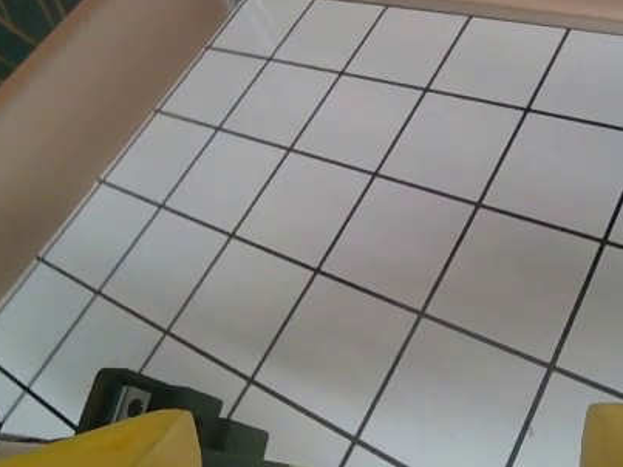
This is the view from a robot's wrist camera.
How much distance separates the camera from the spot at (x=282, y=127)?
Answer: 24.1 inches
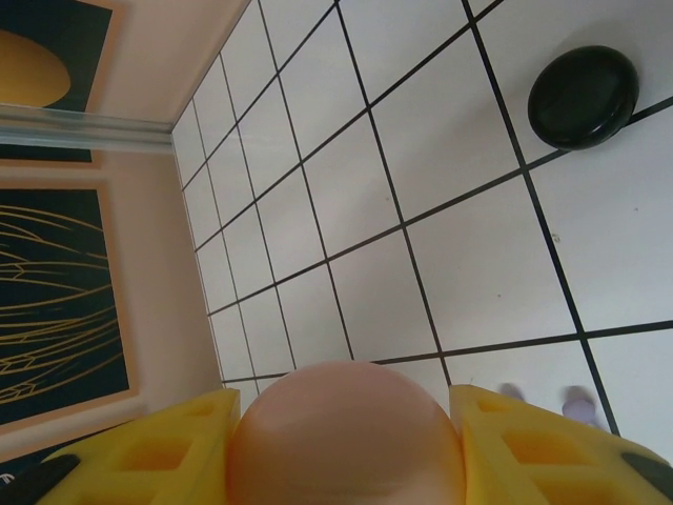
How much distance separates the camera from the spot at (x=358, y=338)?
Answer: 14.6 inches
